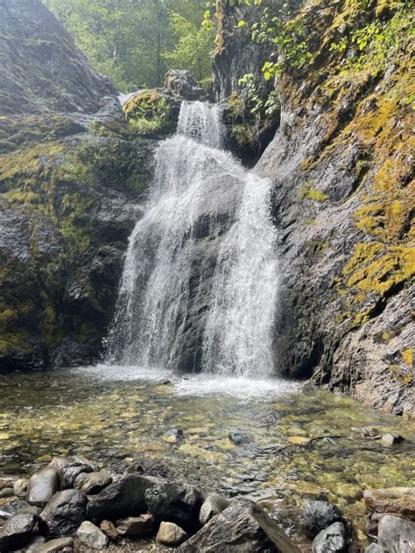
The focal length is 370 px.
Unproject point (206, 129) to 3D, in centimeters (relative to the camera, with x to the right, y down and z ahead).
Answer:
(-7, -738, 1872)

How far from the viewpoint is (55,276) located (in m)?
12.6

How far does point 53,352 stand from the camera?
11617mm

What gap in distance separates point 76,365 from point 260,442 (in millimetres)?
8219

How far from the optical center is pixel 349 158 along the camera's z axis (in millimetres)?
9609

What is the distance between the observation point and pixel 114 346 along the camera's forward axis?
1212 cm

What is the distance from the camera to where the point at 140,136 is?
731 inches

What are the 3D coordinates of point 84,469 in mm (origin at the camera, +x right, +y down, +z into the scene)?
(-1235, 1938, 3734)

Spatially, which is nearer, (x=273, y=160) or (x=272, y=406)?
(x=272, y=406)

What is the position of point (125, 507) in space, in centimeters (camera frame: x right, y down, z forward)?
(-70, 199, 319)

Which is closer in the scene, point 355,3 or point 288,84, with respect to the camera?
point 355,3

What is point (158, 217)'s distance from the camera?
14.0 meters

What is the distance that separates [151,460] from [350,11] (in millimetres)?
12746

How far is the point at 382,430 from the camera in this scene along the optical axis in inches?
200

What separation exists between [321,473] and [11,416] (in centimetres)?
495

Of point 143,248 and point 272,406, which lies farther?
point 143,248

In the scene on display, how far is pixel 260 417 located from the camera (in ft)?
19.3

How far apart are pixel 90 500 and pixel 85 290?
32.8 ft

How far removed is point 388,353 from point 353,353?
2.68 feet

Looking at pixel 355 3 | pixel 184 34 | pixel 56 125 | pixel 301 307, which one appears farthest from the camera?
pixel 184 34

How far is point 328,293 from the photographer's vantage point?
825cm

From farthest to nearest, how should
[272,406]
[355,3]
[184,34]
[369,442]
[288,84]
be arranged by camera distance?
[184,34] > [288,84] > [355,3] > [272,406] > [369,442]

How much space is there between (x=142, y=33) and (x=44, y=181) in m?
27.4
